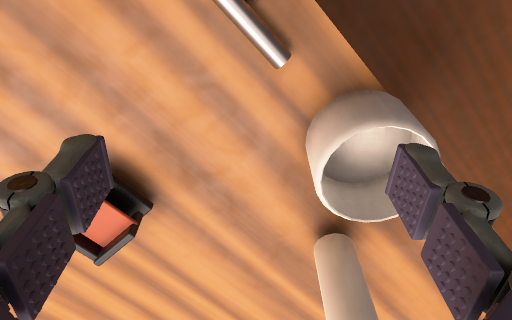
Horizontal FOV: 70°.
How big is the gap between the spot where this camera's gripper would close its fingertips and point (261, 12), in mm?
160

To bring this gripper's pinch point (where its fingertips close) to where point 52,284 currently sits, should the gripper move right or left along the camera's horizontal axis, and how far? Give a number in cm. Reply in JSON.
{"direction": "left", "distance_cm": 5.4}

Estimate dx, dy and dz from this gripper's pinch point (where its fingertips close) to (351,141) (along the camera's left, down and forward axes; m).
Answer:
(-0.083, -0.017, 0.172)

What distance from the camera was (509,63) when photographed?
3.382ft

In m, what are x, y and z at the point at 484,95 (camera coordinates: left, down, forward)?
(-0.672, -0.190, 1.081)

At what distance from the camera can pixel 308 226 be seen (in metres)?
0.37

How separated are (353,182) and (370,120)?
0.10 metres

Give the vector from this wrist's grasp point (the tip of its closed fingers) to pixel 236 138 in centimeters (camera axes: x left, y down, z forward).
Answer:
(1.5, -2.0, 17.3)

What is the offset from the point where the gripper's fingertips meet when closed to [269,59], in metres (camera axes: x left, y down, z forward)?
(-0.011, -0.073, 0.124)

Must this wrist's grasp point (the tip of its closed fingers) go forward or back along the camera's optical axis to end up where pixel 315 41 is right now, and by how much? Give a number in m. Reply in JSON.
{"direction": "forward", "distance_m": 0.131}

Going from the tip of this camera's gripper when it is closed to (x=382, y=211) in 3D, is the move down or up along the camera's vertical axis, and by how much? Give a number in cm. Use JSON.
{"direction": "down", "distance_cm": 4.0}

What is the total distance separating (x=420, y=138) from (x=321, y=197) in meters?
0.09

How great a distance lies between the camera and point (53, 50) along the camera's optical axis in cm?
27.3

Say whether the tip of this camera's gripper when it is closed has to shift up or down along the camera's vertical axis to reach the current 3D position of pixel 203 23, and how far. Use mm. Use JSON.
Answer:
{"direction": "up", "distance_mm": 99}

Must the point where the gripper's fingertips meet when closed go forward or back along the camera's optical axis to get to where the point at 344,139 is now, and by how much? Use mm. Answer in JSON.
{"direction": "forward", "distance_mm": 110}

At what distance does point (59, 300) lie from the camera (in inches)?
16.68

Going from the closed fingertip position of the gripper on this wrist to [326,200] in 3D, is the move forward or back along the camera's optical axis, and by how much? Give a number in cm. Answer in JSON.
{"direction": "forward", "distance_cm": 13.7}

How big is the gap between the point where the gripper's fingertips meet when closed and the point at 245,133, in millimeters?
172

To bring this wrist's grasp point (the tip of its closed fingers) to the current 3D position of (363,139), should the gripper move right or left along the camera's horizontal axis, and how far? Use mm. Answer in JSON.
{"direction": "right", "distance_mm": 93}

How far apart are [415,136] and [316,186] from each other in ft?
0.32
